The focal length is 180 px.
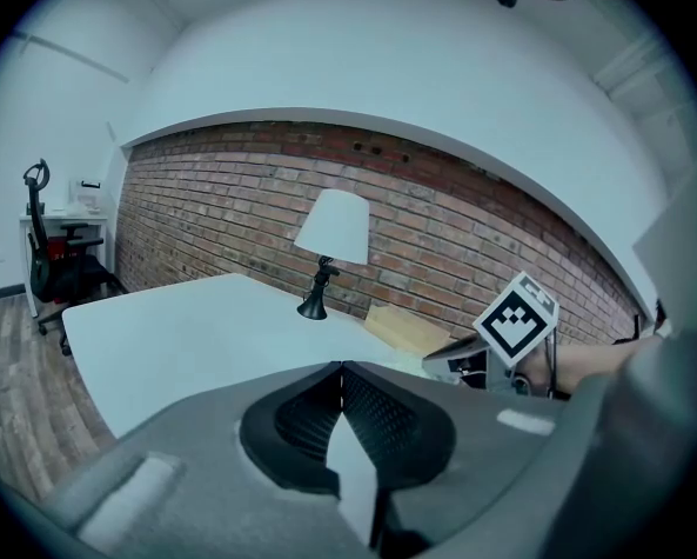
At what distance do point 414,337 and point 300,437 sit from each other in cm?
42.8

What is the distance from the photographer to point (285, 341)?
0.366 meters

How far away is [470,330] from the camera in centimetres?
65.4

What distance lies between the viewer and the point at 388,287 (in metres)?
0.674

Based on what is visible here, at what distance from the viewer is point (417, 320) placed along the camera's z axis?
1.782 feet

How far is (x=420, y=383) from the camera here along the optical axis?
0.082 m

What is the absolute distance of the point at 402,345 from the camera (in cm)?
45.8

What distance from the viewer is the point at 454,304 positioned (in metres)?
0.648

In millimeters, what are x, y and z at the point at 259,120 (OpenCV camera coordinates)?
(-406, -729, 592)

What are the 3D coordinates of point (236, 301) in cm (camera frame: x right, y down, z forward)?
(-31.7, 6.5, 45.2)

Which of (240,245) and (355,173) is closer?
(355,173)

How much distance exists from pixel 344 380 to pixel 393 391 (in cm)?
3.7

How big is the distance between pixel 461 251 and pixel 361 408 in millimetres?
704

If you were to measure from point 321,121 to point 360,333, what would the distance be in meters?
0.797

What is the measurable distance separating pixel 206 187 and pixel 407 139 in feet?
3.283

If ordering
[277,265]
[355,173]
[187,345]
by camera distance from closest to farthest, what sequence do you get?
[187,345], [355,173], [277,265]

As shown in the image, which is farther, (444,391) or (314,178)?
(314,178)

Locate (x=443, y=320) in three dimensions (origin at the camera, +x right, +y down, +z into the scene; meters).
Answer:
(0.386, 0.168, 0.664)

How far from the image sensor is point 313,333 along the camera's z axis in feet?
1.436

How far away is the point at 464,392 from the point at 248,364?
31.8cm

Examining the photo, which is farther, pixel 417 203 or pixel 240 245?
pixel 240 245

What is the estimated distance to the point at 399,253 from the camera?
650mm

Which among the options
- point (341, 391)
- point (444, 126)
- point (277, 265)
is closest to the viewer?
point (341, 391)
